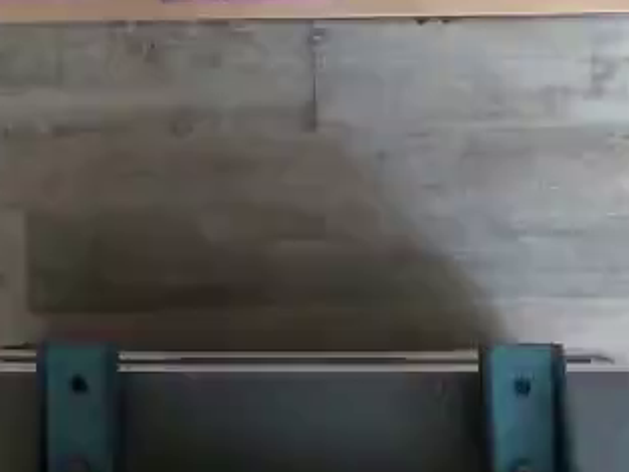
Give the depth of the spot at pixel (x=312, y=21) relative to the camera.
Roughly 99.5 centimeters from the viewpoint.
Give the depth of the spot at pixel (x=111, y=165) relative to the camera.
Roughly 99.4 centimeters from the viewpoint.
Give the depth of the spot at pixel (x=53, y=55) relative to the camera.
Roughly 98.8 centimeters from the viewpoint.
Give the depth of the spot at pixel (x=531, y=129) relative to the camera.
Roughly 100.9 centimeters from the viewpoint.
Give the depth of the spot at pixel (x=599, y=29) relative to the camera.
Roughly 100.6 centimeters from the viewpoint.
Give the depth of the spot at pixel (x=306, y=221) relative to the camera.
Roughly 100.4 centimeters from the viewpoint.
